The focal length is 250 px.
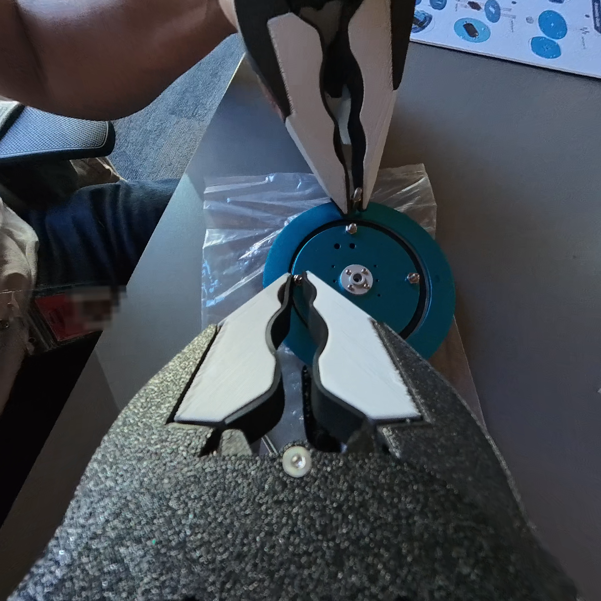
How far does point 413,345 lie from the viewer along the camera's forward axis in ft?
0.489

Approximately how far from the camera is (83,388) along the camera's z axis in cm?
15.7

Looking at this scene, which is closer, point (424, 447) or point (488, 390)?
point (424, 447)

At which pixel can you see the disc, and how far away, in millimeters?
[439,276], 163 millimeters

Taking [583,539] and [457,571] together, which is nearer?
[457,571]

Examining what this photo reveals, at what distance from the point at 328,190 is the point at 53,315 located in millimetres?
334

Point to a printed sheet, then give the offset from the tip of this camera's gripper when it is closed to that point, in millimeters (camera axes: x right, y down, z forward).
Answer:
(520, 32), offset (245, -282, 127)

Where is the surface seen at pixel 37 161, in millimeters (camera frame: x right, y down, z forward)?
(-368, -195, 353)

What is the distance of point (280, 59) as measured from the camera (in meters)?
0.129

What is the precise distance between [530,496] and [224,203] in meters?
0.282

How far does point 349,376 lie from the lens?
0.244 ft

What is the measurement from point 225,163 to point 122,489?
22.5 cm

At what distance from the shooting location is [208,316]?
0.174m

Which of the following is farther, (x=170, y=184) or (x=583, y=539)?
(x=170, y=184)

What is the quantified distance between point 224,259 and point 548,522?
0.851ft

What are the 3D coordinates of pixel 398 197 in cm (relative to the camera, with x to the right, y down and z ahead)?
(8.2, -8.6, 21.0)

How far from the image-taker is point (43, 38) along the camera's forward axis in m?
0.210

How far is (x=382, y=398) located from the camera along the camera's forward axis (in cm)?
6.8

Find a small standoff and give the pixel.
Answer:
[296, 277]

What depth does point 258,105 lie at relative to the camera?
23.4 cm
